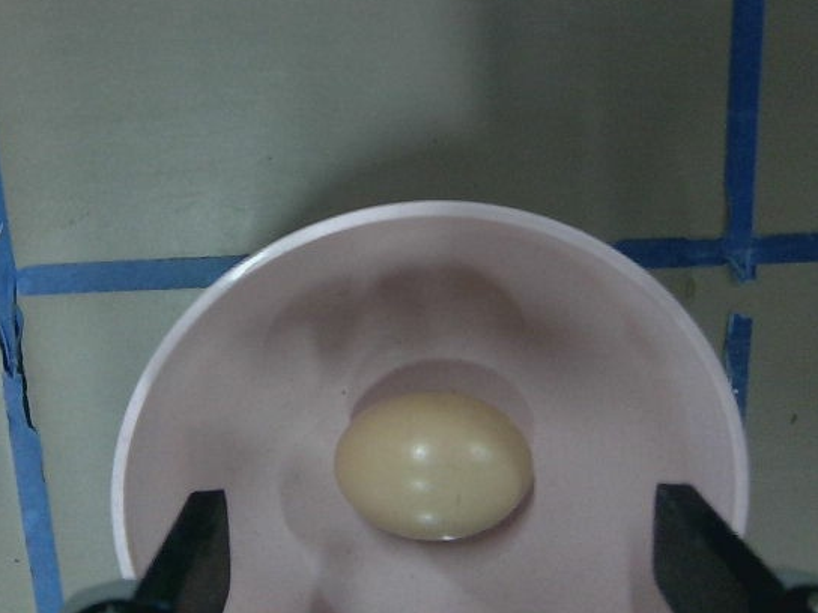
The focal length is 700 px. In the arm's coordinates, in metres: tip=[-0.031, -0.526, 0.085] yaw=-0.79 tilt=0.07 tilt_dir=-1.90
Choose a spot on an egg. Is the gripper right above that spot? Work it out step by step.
Egg: at (432, 465)
Going straight down, the gripper lands at: (423, 441)
Gap right in the image ≈ 0.002 m
Gap up in the image ≈ -0.006 m
Image right, in the arm's axes = (cos(yaw), sin(yaw)) = (cos(-0.79), sin(-0.79)) = (0.704, -0.710)
Image up, in the arm's axes = (-sin(yaw), cos(yaw)) = (0.710, 0.704)
Move = gap right * image right + gap up * image up = 0.002 * (0.704, -0.710) + (-0.006) * (0.710, 0.704) = (-0.003, -0.006) m
Target = tip + move = (-0.031, -0.526) + (-0.003, -0.006) = (-0.034, -0.532) m
Distance to move = sqrt((-0.003)^2 + (-0.006)^2) = 0.007 m
Lined up (within 0.02 m)? 0.007 < 0.02, so yes
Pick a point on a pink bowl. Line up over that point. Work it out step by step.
Pink bowl: at (499, 305)
Going straight down, the gripper lands at: (423, 441)
Gap right in the image ≈ 0.025 m
Gap up in the image ≈ 0.033 m
Image right, in the arm's axes = (cos(yaw), sin(yaw)) = (cos(-0.79), sin(-0.79)) = (0.704, -0.710)
Image up, in the arm's axes = (-sin(yaw), cos(yaw)) = (0.710, 0.704)
Move = gap right * image right + gap up * image up = 0.025 * (0.704, -0.710) + 0.033 * (0.710, 0.704) = (0.041, 0.005) m
Target = tip + move = (-0.031, -0.526) + (0.041, 0.005) = (0.010, -0.521) m
Distance to move = sqrt(0.041^2 + 0.005^2) = 0.041 m
Already lined up (within 0.02 m)? 0.041 >= 0.02, so no
